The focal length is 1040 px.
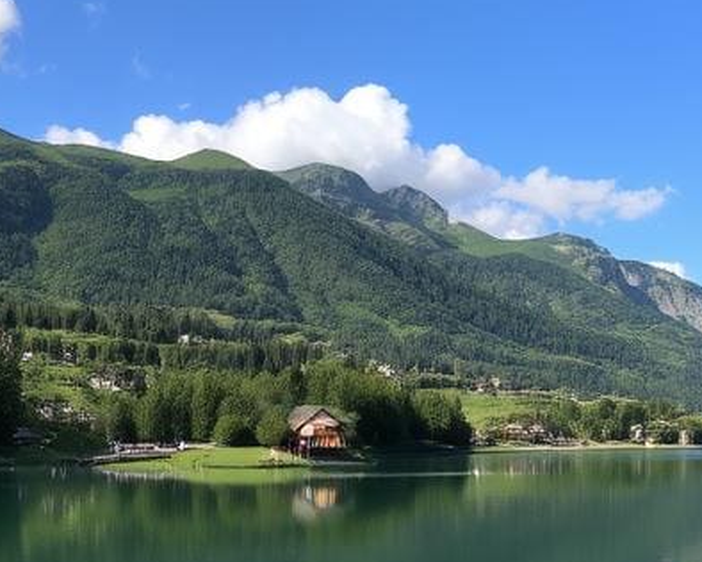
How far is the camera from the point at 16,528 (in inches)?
2551

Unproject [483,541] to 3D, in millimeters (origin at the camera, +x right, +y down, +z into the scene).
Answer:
(8031, 16146, 64239)

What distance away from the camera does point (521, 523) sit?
74453 mm

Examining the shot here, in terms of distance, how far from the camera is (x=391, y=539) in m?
65.1

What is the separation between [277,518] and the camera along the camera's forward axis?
79005mm

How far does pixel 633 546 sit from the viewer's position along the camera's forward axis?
62.5 m

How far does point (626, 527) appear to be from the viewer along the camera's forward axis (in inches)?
2881

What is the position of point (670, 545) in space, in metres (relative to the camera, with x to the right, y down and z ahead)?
(18.92, 15.87, 63.12)

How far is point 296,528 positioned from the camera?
7134cm

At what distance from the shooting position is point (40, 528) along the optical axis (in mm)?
65272

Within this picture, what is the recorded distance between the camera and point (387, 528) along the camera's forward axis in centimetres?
7121

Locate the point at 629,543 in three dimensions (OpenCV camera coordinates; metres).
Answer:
(16.80, 16.07, 64.17)
